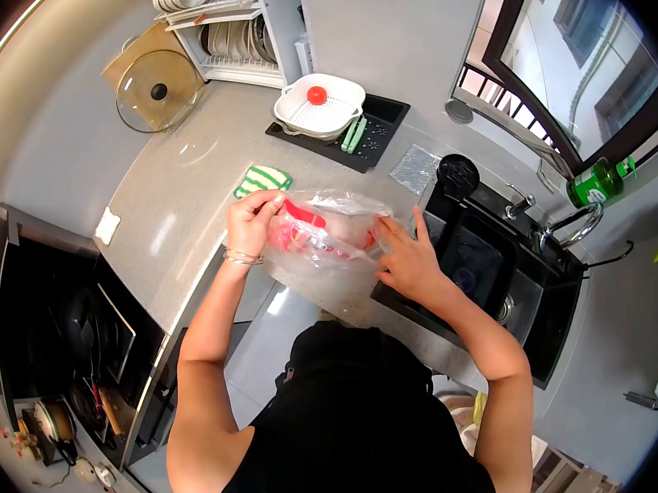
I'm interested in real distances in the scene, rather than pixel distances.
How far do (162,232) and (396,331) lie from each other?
2.401ft

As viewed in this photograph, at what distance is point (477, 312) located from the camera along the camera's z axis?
0.308 meters

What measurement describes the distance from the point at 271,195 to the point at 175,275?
48.4 centimetres

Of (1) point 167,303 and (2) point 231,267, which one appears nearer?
(2) point 231,267

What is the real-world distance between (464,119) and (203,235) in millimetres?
799

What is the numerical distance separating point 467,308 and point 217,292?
0.352 meters

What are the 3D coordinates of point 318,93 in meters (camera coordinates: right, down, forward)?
(-0.029, -0.461, 0.662)

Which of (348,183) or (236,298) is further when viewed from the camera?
(348,183)

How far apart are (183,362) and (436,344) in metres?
0.544

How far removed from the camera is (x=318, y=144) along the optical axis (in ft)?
2.229

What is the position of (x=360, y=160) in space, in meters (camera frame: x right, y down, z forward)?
(0.087, -0.235, 0.668)

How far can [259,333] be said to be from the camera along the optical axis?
1.373 meters

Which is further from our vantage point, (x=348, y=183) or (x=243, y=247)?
(x=348, y=183)

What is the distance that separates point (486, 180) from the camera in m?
0.621

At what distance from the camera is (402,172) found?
2.136ft

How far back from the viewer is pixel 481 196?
0.630m

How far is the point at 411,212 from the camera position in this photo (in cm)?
62.2

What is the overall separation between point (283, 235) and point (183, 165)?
0.558 meters

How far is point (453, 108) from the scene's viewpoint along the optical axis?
1.812 ft

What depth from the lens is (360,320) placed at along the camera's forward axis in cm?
58.5

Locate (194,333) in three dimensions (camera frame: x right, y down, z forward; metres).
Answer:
(-0.200, 0.131, 0.326)
